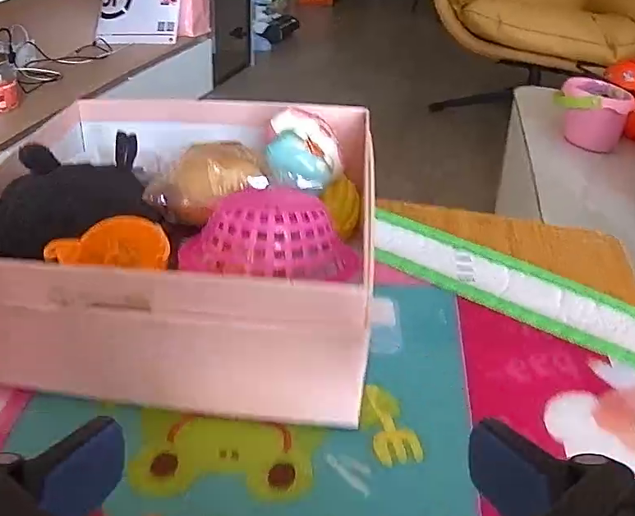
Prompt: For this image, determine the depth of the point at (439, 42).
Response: The depth is 313.3 cm.

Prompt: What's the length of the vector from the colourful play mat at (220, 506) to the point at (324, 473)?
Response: That's roughly 4.2 cm.

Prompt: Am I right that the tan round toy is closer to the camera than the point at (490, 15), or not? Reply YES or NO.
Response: YES.

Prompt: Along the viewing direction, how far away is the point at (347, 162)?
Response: Roughly 35.8 cm.

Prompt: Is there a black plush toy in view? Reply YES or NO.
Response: YES.

